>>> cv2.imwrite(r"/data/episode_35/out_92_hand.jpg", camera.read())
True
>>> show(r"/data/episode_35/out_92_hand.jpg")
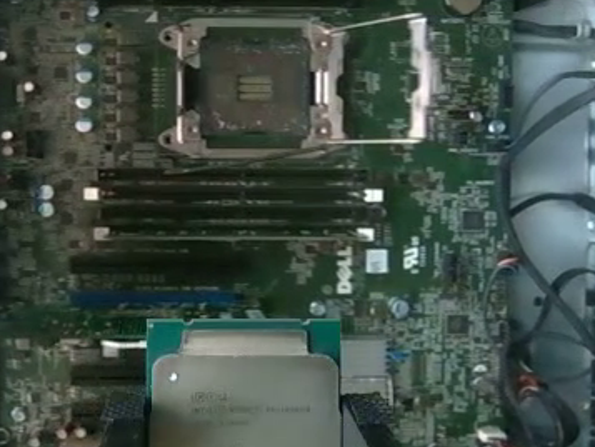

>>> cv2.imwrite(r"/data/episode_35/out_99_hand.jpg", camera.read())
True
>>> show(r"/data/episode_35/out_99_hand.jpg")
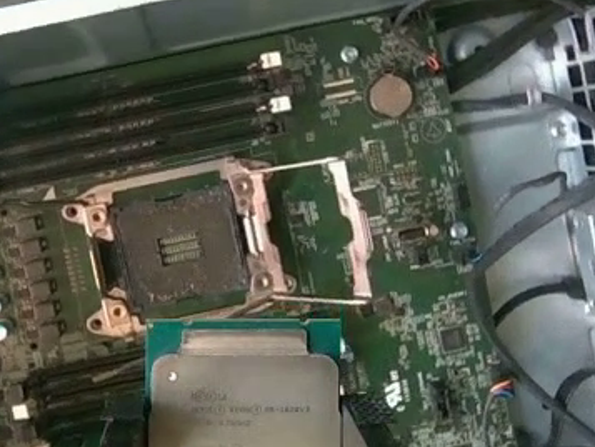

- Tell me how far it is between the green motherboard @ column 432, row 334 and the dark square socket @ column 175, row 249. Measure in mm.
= 134
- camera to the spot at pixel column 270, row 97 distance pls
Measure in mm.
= 311
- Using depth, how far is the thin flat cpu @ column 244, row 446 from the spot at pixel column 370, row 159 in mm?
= 203
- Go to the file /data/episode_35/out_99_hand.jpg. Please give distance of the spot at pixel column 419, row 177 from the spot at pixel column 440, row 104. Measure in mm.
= 37
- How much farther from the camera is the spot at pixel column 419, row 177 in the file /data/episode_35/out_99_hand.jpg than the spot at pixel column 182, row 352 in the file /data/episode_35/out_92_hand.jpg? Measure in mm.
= 186
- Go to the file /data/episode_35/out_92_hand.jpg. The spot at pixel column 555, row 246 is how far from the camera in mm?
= 408
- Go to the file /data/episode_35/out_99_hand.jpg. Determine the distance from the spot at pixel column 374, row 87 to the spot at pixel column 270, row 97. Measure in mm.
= 50
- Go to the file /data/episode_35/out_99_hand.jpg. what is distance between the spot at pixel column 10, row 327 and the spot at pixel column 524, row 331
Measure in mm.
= 258
